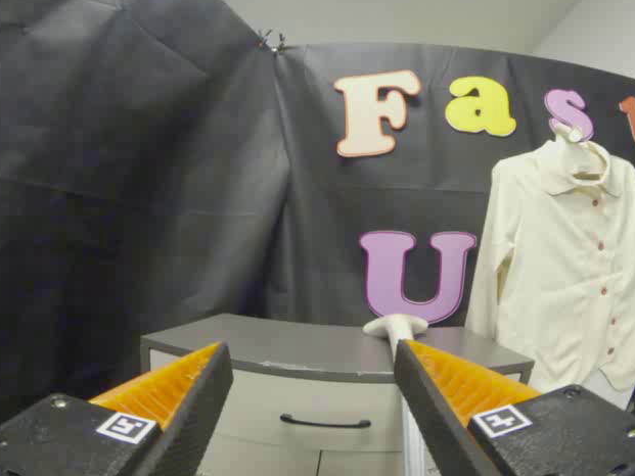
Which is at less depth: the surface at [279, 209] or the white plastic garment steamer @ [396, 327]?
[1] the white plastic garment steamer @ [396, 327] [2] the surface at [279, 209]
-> [1] the white plastic garment steamer @ [396, 327]
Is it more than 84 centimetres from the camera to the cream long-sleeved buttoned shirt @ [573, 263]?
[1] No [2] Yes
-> [1] No
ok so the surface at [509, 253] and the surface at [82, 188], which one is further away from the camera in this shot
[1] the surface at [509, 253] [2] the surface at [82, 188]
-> [1] the surface at [509, 253]
